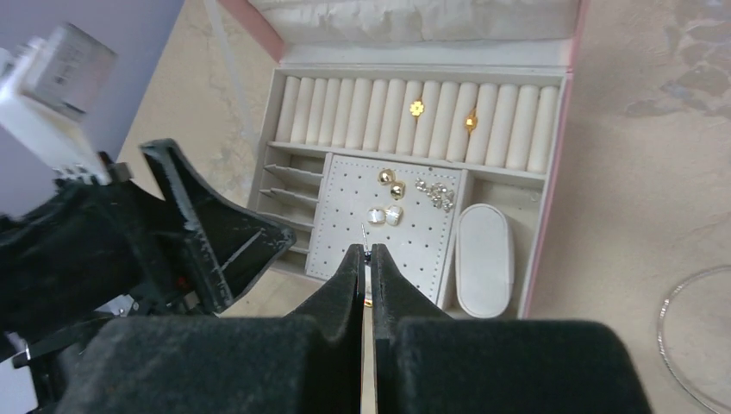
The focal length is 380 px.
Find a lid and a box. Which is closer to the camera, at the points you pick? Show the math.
Lid: at (313, 32), depth ~ 27.7 cm
Box: at (501, 42), depth ~ 24.7 cm
Depths: 24.7 < 27.7
Answer: box
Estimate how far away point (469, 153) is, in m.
0.26
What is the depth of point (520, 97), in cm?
24.9
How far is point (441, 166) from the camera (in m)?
0.26
